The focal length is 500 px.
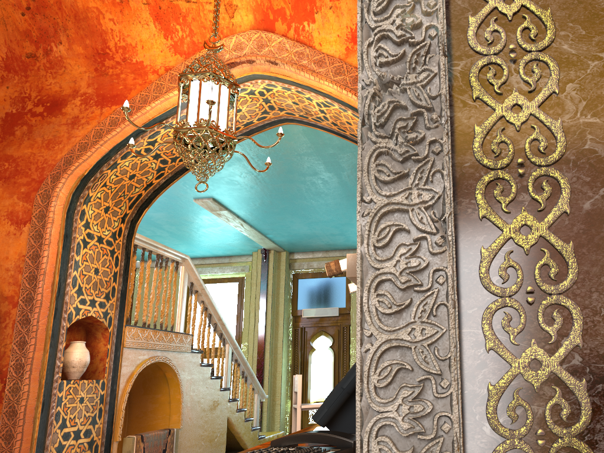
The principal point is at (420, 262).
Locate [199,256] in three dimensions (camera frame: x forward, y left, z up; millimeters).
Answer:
(12763, 5695, 158)

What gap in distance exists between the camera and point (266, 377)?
38.3 ft

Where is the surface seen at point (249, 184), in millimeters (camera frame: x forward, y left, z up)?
(8269, 2885, 1287)

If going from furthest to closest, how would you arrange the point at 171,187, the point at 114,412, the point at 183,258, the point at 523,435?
the point at 171,187
the point at 183,258
the point at 114,412
the point at 523,435

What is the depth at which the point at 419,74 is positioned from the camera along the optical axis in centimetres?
134

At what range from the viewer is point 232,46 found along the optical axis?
5020 millimetres

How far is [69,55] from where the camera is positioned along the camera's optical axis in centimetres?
517

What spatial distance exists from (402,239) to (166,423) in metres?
7.03

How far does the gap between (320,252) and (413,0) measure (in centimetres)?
1168

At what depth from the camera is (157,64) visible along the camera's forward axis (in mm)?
5174

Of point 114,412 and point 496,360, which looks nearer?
point 496,360

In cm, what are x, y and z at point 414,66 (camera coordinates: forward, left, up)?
(133, 3, 52)

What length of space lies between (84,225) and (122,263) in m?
0.71

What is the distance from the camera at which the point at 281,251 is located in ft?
41.0

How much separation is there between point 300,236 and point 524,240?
1059 cm

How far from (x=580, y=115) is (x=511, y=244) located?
41 cm

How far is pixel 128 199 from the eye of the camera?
5.78 meters

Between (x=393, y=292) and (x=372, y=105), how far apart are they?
19.4 inches

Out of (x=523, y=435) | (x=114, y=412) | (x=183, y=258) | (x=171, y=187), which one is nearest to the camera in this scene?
(x=523, y=435)

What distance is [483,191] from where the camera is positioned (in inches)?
52.3

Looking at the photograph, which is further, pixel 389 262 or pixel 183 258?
pixel 183 258

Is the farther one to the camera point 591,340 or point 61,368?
point 61,368

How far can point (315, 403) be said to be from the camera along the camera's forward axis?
6.55 m
